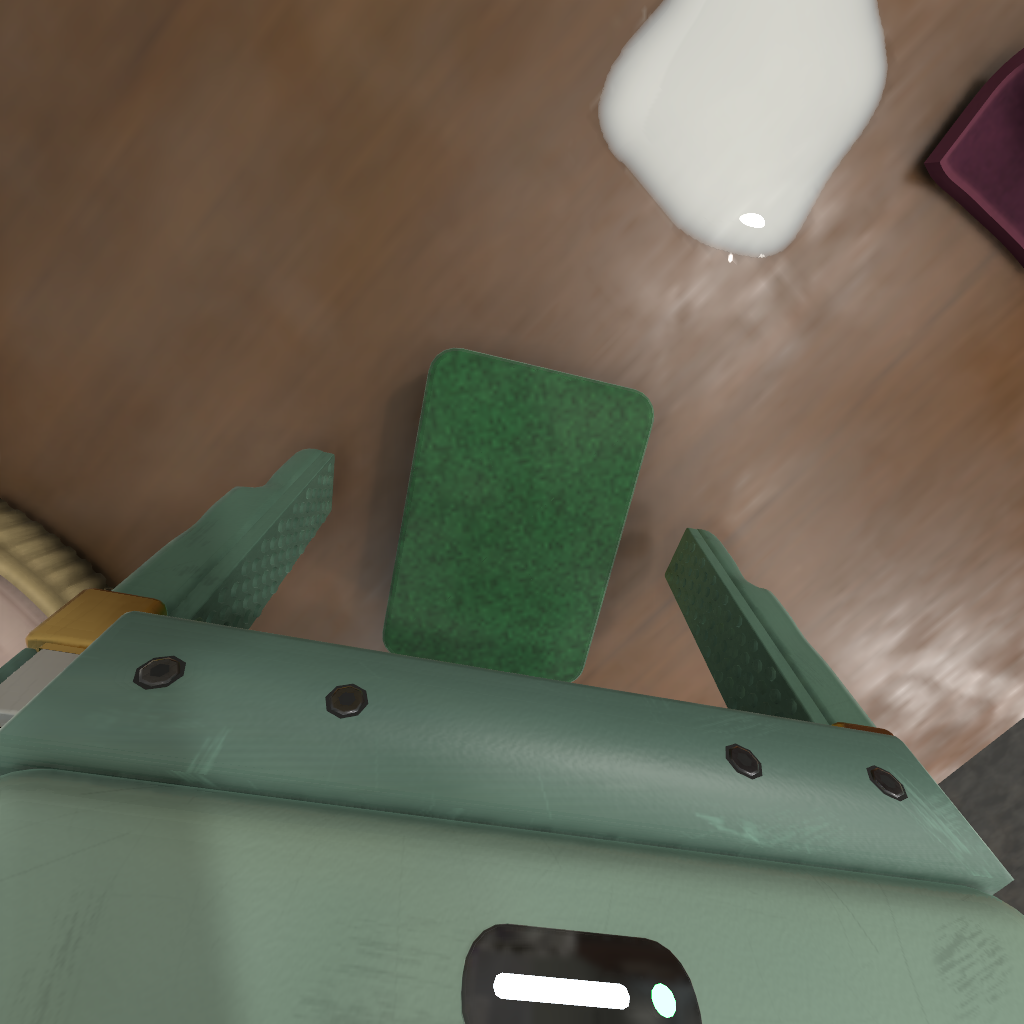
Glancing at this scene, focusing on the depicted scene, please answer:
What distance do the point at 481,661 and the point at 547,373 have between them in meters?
0.089

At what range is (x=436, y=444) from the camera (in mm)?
133

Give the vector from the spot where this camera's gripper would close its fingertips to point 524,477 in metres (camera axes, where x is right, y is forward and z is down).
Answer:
(0.004, -0.016, -0.012)

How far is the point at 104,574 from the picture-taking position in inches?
6.67

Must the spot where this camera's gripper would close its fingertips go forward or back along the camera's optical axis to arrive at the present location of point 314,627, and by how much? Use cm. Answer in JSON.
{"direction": "forward", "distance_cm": 2.6}

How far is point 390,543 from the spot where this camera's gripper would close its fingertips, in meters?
0.049

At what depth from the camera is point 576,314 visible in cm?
15.8

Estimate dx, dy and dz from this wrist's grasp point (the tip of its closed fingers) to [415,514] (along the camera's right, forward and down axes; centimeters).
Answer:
(-2.7, -1.5, -0.1)

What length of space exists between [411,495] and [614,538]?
6.1cm

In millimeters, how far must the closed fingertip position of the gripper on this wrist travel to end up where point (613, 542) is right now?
33

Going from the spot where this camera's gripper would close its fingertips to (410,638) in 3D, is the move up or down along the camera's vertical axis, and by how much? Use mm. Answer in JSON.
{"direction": "down", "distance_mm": 37}

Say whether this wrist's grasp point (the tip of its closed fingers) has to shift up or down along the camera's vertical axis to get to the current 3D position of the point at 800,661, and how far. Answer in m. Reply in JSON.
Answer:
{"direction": "down", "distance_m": 0.030}

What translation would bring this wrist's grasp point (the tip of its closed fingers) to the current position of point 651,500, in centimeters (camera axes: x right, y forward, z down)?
(5.1, 2.1, -0.6)

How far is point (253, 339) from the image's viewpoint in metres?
0.154

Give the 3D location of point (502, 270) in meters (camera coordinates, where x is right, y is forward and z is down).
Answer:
(-0.003, 0.153, -0.077)

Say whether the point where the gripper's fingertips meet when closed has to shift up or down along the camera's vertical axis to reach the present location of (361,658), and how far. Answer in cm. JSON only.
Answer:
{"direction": "down", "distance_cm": 1.7}

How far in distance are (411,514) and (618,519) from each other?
6.0 centimetres

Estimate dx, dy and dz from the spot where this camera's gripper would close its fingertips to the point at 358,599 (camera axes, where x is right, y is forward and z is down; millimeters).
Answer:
(-56, 24, 30)

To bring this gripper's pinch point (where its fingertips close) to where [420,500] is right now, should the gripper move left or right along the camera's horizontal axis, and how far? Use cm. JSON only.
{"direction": "left", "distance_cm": 2.6}

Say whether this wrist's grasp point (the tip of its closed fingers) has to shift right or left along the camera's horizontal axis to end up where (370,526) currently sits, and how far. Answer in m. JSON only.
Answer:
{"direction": "left", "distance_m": 0.050}
